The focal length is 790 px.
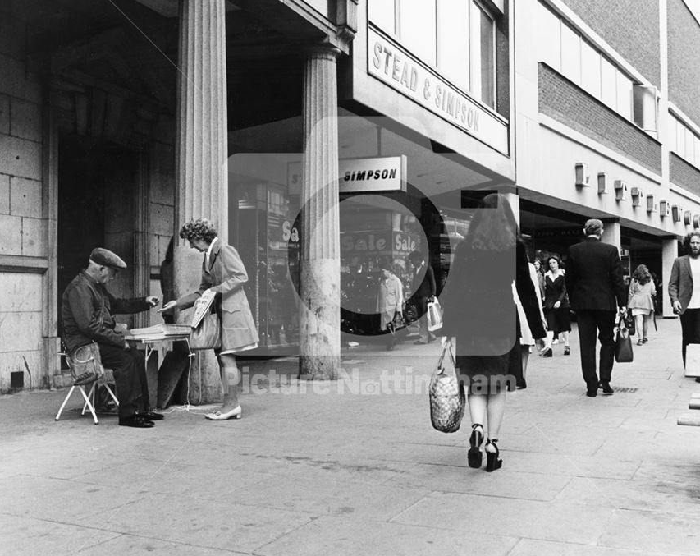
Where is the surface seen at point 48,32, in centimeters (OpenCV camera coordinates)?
(-353, -287, 930)

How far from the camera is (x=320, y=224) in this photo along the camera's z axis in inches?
403

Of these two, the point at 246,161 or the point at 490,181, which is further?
the point at 490,181

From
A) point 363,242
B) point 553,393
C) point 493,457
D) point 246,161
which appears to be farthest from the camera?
point 363,242

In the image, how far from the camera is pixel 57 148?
9594 millimetres

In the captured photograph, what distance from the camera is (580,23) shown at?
22.0 meters

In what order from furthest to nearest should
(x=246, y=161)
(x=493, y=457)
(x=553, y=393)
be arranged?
(x=246, y=161) → (x=553, y=393) → (x=493, y=457)

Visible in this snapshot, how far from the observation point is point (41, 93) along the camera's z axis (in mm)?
9379

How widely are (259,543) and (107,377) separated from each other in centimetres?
561

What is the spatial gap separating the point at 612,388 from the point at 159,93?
23.5 feet

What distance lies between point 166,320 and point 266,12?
3750 millimetres

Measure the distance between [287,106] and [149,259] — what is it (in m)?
2.99

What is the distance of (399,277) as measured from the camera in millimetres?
17795

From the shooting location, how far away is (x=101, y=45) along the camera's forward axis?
968cm

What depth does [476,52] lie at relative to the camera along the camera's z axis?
688 inches

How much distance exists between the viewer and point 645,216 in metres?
27.7

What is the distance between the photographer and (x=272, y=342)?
14.5 m

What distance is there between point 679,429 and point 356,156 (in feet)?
32.8

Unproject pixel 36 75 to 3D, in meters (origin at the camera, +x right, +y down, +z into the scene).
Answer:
(-3.66, -2.36, 9.31)

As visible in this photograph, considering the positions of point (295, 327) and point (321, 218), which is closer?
point (321, 218)

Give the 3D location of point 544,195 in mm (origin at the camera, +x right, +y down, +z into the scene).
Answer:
(5007, -2133, 20277)

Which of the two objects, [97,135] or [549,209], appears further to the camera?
[549,209]

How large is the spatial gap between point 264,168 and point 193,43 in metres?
6.64
